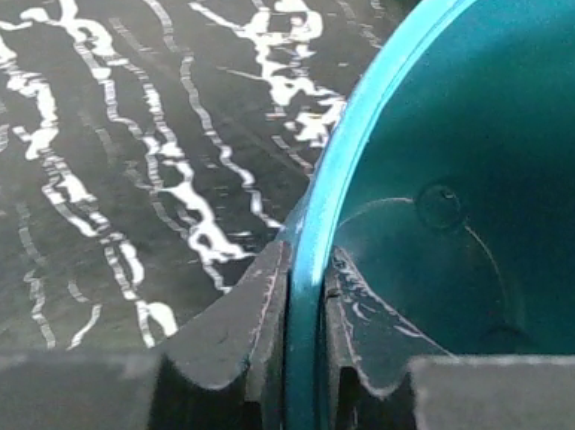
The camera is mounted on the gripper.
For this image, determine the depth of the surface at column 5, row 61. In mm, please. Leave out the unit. 379
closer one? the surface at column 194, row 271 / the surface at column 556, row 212 surface at column 556, row 212
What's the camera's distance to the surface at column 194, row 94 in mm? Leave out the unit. 396
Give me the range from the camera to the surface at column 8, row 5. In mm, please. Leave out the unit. 383
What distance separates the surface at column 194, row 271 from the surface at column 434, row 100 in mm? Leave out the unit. 231
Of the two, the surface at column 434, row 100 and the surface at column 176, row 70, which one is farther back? surface at column 176, row 70
